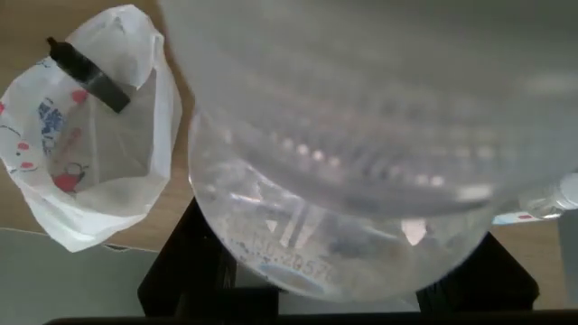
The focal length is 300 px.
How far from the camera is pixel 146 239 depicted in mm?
428

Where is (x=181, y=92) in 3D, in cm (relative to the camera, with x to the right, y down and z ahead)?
(-17.7, -11.2, 48.7)

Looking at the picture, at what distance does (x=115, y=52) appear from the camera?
19.32 inches

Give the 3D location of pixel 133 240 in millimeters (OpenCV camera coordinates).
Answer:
(-224, 117, 425)

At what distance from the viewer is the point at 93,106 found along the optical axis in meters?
0.47

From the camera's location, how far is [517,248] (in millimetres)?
489

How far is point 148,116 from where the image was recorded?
1.581 feet

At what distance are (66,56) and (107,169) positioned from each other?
16.5cm

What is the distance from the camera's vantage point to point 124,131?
1.536ft

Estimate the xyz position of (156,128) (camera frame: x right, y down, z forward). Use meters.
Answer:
(-0.209, -0.050, 0.469)

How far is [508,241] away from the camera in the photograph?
491mm

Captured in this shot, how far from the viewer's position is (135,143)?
46.5 centimetres

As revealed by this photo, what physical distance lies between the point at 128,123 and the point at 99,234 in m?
0.18

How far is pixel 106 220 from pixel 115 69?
0.26 m

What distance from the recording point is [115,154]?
0.45 meters
